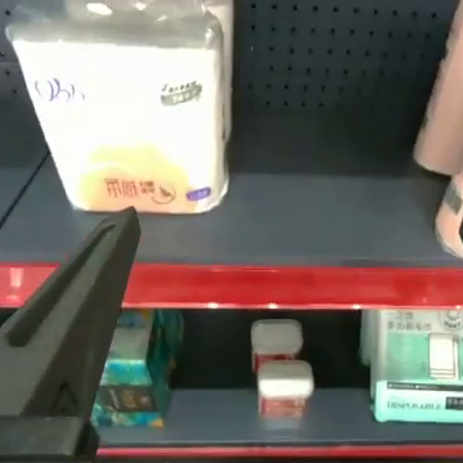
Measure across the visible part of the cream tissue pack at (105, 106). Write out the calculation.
True span ≈ 15.8 cm
Edge pixels: (34, 106), (225, 106)
Span in pixels = 225 - 34 = 191 px
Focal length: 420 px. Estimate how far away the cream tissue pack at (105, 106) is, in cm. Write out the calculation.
Distance = focal length * true span / span in pixels = 420 * 15.8 / 191 = 34.7 cm
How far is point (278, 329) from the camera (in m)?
0.696
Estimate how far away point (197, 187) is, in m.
0.395
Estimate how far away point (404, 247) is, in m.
0.400
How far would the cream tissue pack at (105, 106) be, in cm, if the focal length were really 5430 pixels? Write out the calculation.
Distance = focal length * true span / span in pixels = 5430 * 15.8 / 191 = 449.2 cm
